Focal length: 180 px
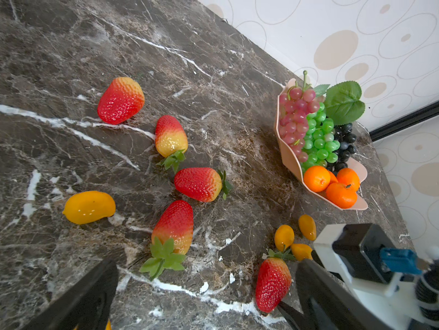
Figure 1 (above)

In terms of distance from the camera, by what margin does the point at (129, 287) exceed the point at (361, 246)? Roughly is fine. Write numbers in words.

Two centimetres.

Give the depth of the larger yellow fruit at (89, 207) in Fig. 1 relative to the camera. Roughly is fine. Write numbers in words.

Fifteen centimetres.

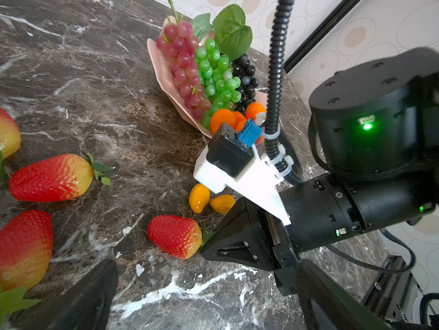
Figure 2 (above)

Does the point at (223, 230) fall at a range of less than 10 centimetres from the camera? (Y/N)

N.

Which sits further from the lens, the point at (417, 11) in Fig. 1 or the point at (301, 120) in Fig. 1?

The point at (417, 11) in Fig. 1.

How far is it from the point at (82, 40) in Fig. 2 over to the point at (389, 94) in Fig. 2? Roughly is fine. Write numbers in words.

Thirty-six centimetres.

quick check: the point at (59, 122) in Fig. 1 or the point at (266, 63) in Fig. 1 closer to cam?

The point at (59, 122) in Fig. 1.

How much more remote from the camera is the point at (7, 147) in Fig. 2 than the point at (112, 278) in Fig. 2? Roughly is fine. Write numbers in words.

Six centimetres.

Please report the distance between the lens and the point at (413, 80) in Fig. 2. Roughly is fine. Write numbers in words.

Eleven centimetres.

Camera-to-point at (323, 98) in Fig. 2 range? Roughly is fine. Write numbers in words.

Fourteen centimetres.

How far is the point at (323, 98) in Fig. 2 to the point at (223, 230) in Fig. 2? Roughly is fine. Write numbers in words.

Fifteen centimetres.

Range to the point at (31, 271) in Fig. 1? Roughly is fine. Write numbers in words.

Thirteen centimetres.

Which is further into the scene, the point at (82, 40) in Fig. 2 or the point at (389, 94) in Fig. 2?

The point at (82, 40) in Fig. 2.

